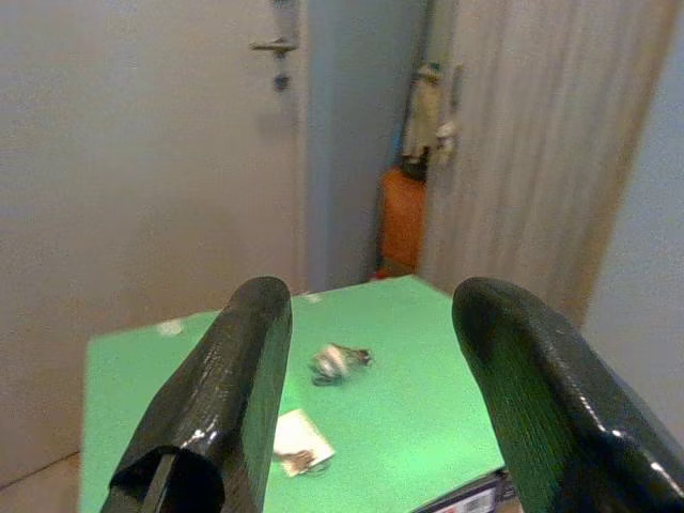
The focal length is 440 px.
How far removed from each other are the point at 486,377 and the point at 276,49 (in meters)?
1.139

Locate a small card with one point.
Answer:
(300, 440)

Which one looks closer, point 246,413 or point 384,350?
point 246,413

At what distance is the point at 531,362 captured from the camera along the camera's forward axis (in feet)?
0.231

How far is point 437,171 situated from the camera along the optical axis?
1185 mm

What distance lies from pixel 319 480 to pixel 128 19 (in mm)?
919

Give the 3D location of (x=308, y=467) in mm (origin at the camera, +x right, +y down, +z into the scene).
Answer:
(-41, 219, 450)

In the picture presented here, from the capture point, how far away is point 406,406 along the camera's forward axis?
1.769 ft

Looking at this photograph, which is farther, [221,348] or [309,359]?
[309,359]

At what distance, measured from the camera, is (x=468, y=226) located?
1.156m

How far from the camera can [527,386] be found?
7.1 centimetres

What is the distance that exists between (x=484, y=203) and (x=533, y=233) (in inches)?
5.64

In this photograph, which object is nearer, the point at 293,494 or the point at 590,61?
the point at 293,494

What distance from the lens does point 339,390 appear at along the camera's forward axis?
56.0 cm

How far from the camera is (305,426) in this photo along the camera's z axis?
500 mm

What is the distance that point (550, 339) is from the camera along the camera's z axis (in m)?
0.071

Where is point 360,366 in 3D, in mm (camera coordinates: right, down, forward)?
(19, 153, 609)

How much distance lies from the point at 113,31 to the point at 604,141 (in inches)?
40.23
